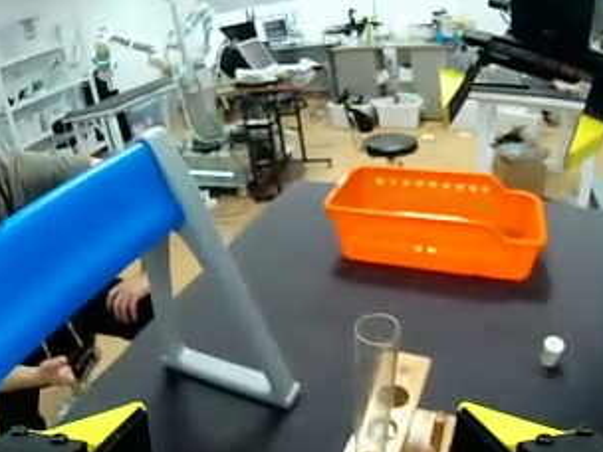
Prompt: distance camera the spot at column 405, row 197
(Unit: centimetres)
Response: 65.1 centimetres.

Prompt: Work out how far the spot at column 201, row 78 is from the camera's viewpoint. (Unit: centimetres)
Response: 286.9 centimetres.

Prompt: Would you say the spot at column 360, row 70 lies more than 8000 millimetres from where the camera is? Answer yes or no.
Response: No.

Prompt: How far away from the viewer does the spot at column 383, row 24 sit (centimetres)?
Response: 466.8 centimetres.

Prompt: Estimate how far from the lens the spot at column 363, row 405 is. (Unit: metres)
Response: 0.191 metres.

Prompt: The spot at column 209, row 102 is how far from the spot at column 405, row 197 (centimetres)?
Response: 249.9 centimetres.

